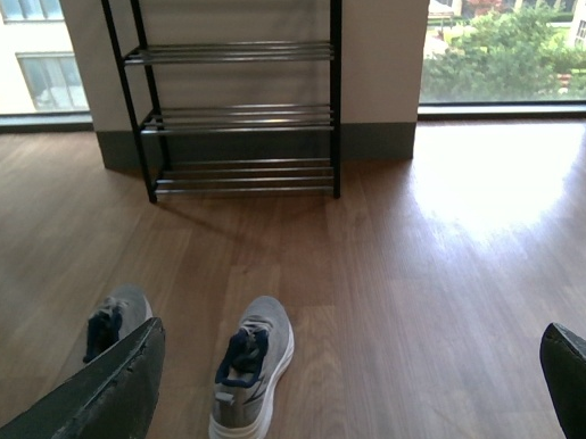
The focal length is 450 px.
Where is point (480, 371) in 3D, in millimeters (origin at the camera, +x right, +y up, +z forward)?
(296, -239, 690)

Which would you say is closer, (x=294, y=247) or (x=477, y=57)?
(x=294, y=247)

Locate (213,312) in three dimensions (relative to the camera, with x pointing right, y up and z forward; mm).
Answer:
(-145, -170, 832)

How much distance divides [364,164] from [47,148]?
1059mm

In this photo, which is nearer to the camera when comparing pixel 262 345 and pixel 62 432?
pixel 62 432

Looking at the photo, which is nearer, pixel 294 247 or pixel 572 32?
pixel 294 247

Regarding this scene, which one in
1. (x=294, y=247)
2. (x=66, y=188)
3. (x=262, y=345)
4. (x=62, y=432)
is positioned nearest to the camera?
(x=62, y=432)

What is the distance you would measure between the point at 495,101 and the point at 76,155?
1518mm

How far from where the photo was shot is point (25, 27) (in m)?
1.595

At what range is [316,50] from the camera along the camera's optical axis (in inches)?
45.53

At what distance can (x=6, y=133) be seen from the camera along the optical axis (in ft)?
5.505

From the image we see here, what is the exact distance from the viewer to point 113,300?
699 mm

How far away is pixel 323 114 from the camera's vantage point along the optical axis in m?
1.283

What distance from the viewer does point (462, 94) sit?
1.720 metres

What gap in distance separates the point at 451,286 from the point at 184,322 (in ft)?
1.664

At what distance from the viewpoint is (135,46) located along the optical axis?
118.4cm

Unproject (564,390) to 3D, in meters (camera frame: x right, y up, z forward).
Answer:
(0.054, -0.034, 0.086)

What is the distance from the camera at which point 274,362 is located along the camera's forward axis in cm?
63.0

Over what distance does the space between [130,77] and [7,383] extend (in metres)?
0.834

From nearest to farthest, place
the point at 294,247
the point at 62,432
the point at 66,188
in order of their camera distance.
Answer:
the point at 62,432
the point at 294,247
the point at 66,188

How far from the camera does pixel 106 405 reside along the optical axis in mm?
75

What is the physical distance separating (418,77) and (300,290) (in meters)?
0.719

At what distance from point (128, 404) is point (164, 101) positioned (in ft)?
4.243
